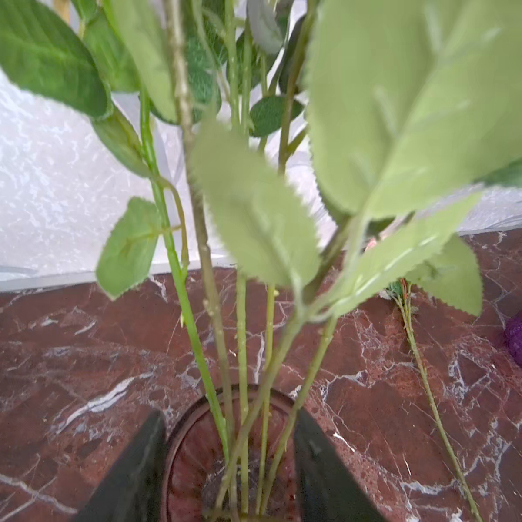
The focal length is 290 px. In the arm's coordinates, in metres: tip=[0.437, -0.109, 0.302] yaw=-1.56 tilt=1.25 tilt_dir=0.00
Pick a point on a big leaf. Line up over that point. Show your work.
Big leaf: pixel (45, 60)
Going straight down, the gripper lands: below the picture
Gap right in the picture: about -0.057 m
Gap up in the picture: about 0.074 m
Picture right, in the arm's axes = (cos(yaw), sin(yaw)) = (cos(-1.56), sin(-1.56)) = (0.011, -1.000)
Picture up, in the arm's axes = (-sin(yaw), cos(yaw)) = (1.000, 0.011)
Move = gap right * picture right + gap up * picture up = -0.057 * (0.011, -1.000) + 0.074 * (1.000, 0.011) = (0.073, 0.058) m
New position = tip + move = (0.437, -0.109) + (0.073, 0.058) = (0.510, -0.051) m
Distance to move = sqrt(0.073^2 + 0.058^2) = 0.093 m
Lined up before the move (within 0.02 m)? 0.093 >= 0.02, so no
